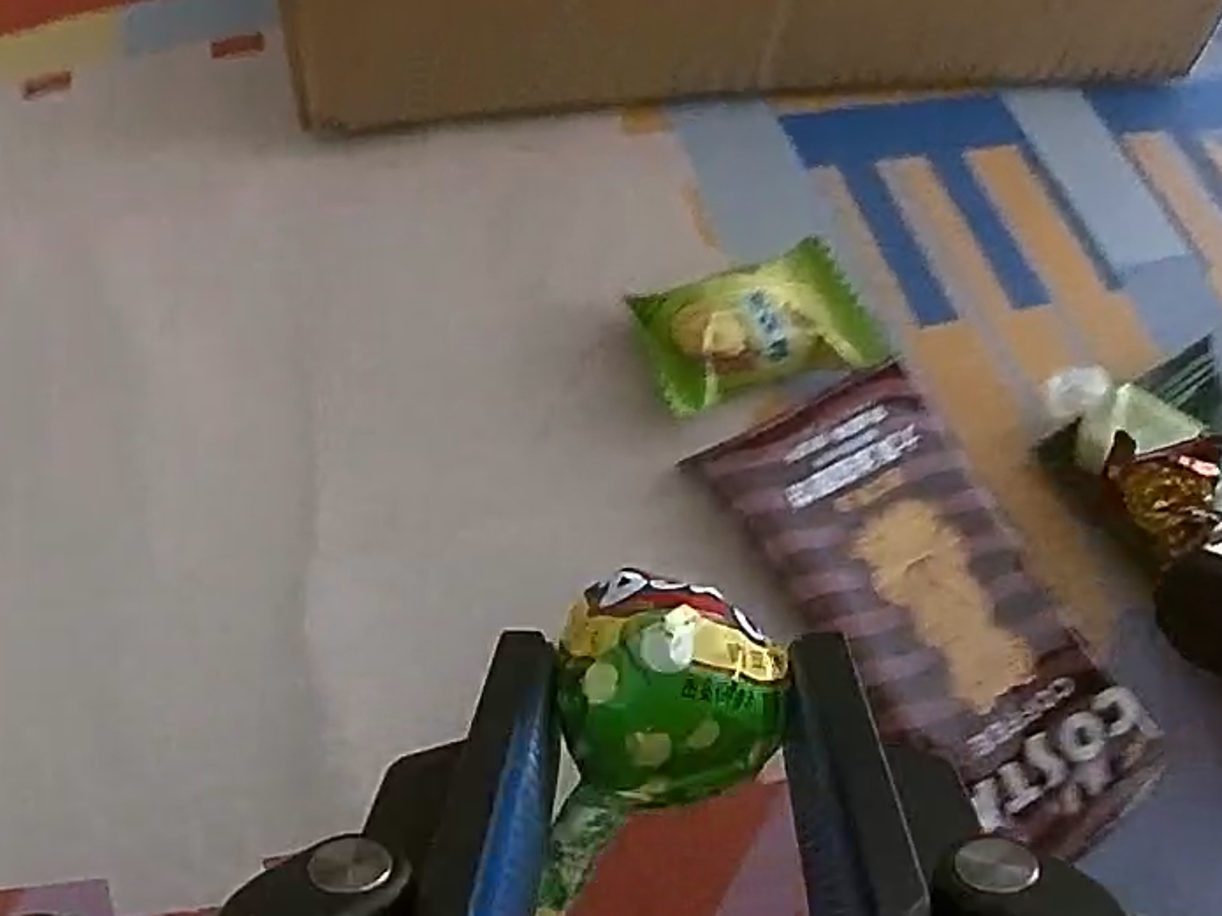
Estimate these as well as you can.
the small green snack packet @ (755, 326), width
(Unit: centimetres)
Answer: 2.1 centimetres
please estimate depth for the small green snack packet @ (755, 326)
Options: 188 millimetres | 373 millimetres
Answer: 188 millimetres
